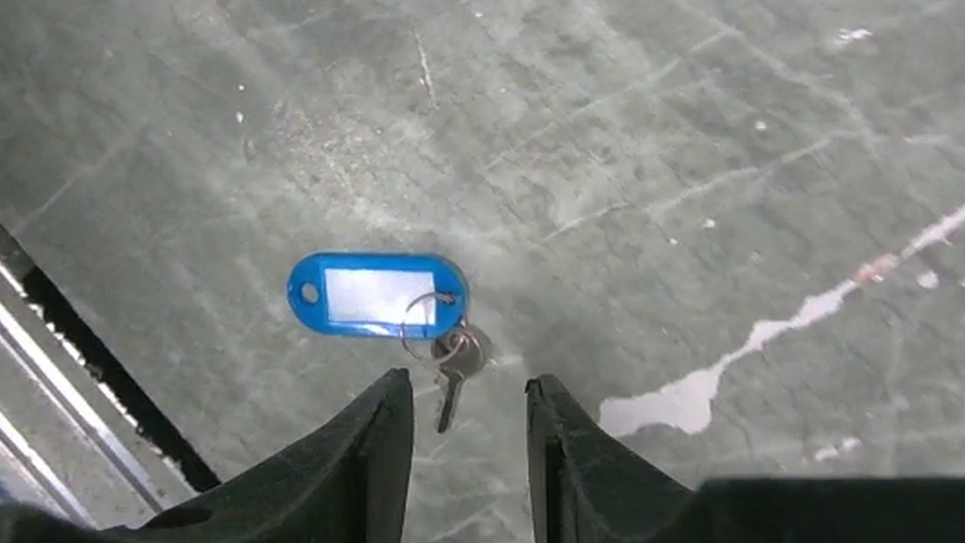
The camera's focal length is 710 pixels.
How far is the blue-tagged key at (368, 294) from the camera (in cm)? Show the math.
True size ≈ 5.0 cm
Edges: (287, 292), (465, 298)
Size in the image = √((465 - 287)² + (298 - 292)²) = 178 px
Depth = focal length · true size / size in the image = 710 · 5.0 / 178 = 19.9 cm
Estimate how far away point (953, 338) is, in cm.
16.8
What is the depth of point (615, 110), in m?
0.167
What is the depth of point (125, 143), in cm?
19.1
